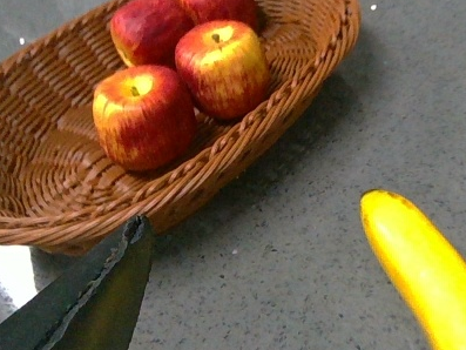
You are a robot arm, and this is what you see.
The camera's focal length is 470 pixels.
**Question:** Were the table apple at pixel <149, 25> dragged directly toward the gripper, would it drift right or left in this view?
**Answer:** right

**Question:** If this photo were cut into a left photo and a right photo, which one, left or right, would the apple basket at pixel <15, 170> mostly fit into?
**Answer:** left

